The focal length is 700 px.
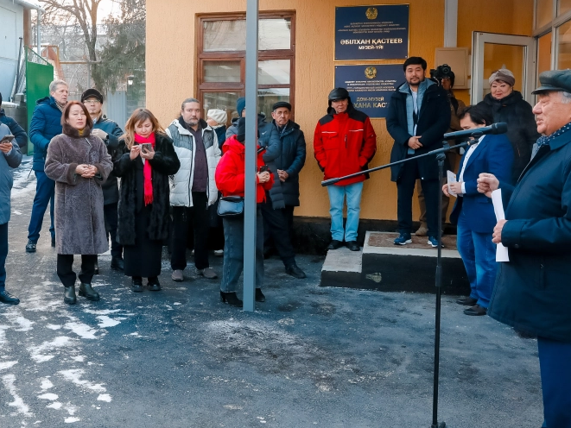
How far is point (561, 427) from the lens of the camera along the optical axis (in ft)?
11.0

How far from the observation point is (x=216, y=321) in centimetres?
581

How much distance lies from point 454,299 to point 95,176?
3490mm

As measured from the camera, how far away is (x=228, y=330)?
556 centimetres

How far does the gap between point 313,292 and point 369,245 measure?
0.89 m

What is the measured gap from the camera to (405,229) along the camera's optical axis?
7.55 m

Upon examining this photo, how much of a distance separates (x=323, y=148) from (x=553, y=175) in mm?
4787

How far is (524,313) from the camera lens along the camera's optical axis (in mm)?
3397

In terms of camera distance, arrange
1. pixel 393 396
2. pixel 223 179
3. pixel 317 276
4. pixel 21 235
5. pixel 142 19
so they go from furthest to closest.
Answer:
pixel 142 19 → pixel 21 235 → pixel 317 276 → pixel 223 179 → pixel 393 396

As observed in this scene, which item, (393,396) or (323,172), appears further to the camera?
(323,172)

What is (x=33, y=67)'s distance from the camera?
1852 cm

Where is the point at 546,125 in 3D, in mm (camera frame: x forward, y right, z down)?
(3419, 1196, -415)

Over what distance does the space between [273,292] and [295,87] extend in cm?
297

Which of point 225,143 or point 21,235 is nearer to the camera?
point 225,143

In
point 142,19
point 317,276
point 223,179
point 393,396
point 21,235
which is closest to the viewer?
point 393,396

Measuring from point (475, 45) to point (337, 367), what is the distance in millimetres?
4343

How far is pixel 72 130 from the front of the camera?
605 cm

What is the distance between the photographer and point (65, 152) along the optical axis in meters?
5.98

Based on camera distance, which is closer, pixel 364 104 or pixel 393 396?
pixel 393 396

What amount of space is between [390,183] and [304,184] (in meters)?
1.02

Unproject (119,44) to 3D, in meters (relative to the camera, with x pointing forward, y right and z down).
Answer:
(23.61, -5.72, -5.88)

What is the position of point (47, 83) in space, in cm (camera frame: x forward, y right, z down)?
(1937, -682, -375)

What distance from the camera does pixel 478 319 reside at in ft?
20.2
